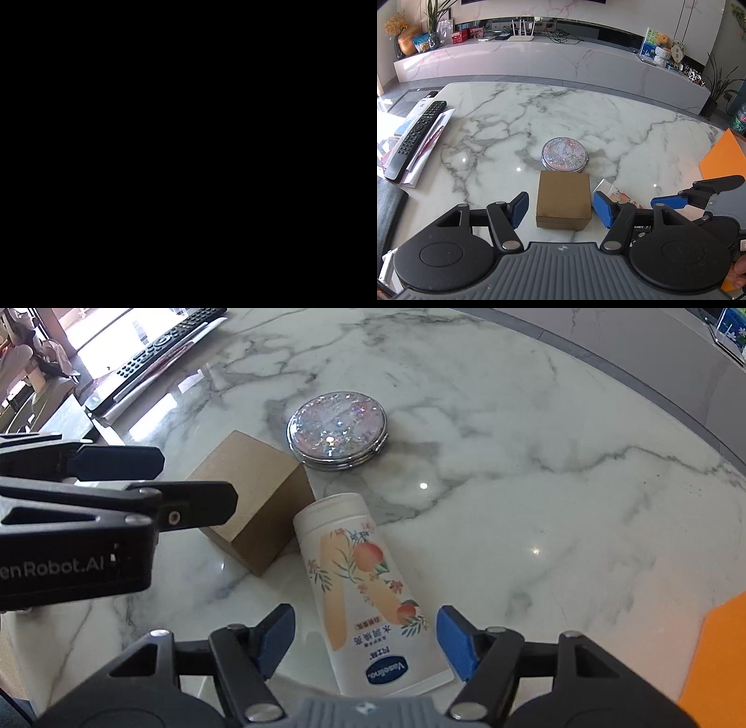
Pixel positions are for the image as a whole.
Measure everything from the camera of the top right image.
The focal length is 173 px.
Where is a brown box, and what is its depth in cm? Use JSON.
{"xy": [564, 201], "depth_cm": 18.1}
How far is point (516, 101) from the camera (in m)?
0.37
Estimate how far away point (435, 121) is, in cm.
27.9
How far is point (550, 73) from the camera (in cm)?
127.8
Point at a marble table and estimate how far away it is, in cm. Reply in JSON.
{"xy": [492, 129], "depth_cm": 30.2}
